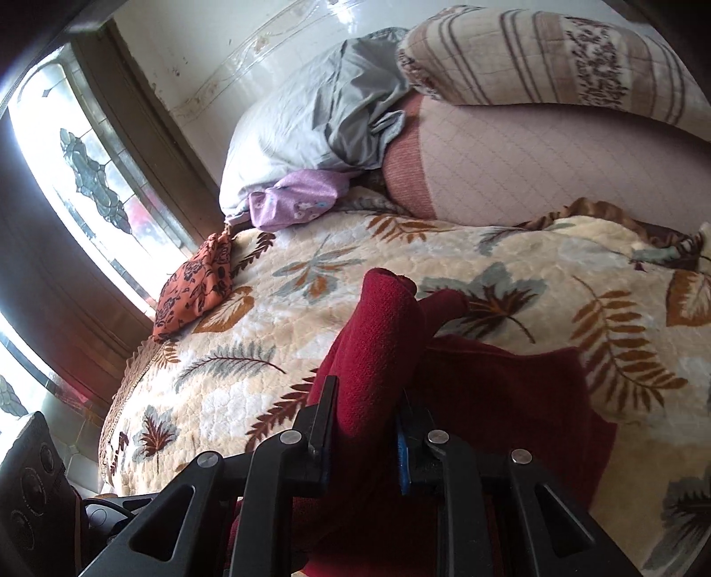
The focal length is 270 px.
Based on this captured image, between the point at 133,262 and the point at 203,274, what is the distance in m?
0.569

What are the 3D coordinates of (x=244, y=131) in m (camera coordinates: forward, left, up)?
(0.636, 0.340, 0.556)

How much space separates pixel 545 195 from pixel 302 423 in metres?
0.418

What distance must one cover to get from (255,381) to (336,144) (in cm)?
41.0

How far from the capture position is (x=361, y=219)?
0.456 m

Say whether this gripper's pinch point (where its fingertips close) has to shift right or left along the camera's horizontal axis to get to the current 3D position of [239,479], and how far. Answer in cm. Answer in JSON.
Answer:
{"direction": "left", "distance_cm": 3.5}

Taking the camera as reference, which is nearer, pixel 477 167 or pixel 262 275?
pixel 477 167

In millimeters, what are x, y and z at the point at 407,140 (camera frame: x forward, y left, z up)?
(379, -83, 290)

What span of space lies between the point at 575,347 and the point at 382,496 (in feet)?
0.755

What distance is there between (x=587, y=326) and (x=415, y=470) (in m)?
0.263

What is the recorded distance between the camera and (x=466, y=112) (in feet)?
1.004

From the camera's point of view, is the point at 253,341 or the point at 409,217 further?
the point at 409,217

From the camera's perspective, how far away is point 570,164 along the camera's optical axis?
248 mm

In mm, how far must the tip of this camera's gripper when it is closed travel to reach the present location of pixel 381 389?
41

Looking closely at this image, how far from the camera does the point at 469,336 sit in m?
0.266

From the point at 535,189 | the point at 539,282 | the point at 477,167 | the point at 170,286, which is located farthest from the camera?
the point at 170,286

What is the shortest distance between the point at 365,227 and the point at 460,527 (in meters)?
0.451

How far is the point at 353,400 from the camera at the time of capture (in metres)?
0.090

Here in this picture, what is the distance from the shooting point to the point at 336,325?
0.344 meters

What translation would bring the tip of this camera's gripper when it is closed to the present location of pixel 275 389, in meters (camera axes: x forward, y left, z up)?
(0.191, 0.102, -0.055)

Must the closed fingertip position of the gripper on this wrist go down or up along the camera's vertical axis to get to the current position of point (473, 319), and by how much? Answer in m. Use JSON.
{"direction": "up", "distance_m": 0.033}

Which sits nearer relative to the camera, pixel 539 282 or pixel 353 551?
pixel 353 551

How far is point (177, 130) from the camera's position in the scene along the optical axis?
0.733 meters

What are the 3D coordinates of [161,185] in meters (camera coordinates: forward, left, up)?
(0.764, 0.749, 0.501)

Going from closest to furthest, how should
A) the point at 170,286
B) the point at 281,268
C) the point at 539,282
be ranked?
1. the point at 539,282
2. the point at 281,268
3. the point at 170,286

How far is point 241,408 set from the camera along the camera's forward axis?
319mm

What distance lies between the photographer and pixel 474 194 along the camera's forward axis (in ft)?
1.200
